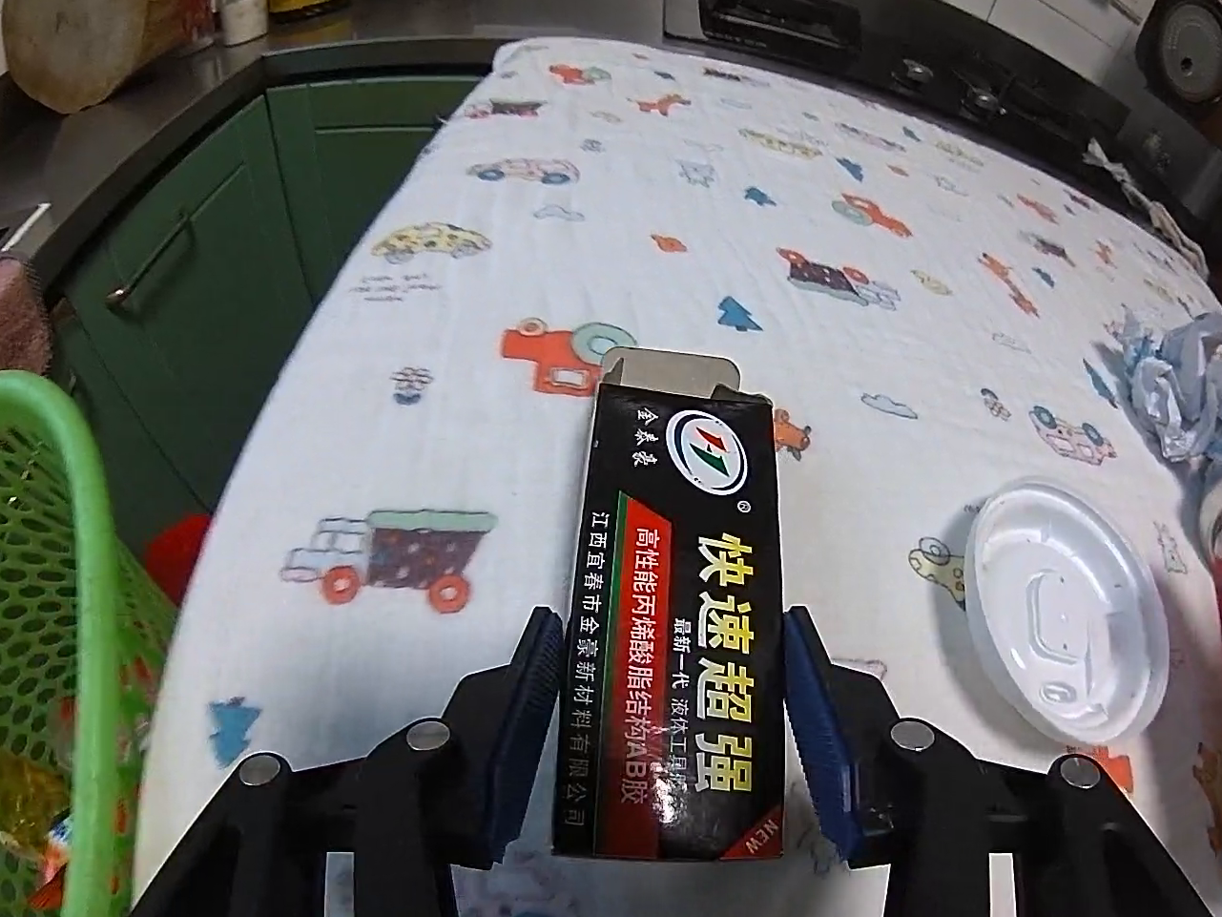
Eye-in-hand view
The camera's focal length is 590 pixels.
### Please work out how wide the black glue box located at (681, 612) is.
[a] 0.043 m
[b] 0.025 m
a

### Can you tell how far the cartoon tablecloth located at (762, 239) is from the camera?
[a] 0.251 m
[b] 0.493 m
a

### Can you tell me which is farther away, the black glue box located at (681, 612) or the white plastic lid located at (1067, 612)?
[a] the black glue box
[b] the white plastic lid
b

